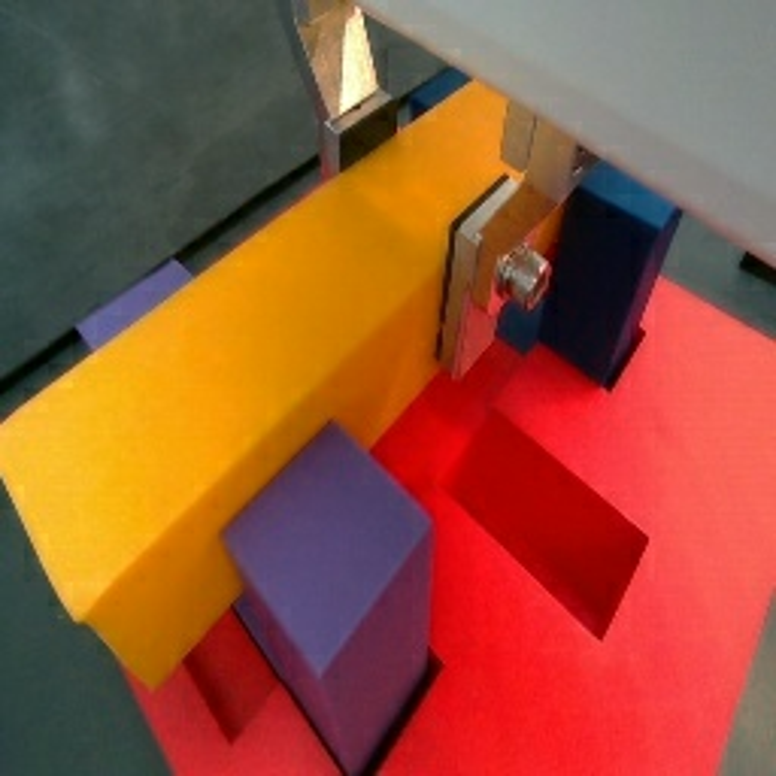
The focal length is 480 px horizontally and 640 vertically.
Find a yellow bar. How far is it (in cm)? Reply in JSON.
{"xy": [125, 474], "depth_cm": 8.4}
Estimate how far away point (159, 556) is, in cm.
8.1
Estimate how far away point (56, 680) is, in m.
0.187
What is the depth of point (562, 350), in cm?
18.8
